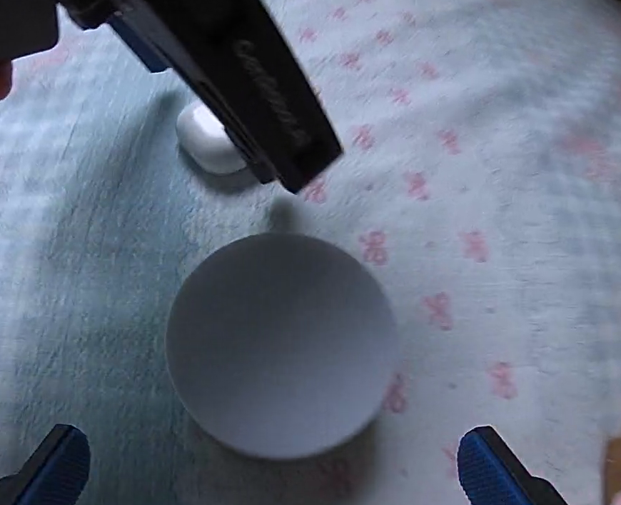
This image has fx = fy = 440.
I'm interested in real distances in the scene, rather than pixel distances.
- distance pixel <564, 486> to pixel <120, 476>: 7 inches
- distance pixel <483, 38> to pixel <248, 365>: 11 inches
- distance pixel <432, 415> to pixel <607, 206>: 7 inches
- closer: pixel <248, 365> or pixel <483, 38>: pixel <248, 365>
- depth to pixel <589, 270>: 8 inches
- more distant: pixel <432, 415> or pixel <120, 476>: pixel <432, 415>
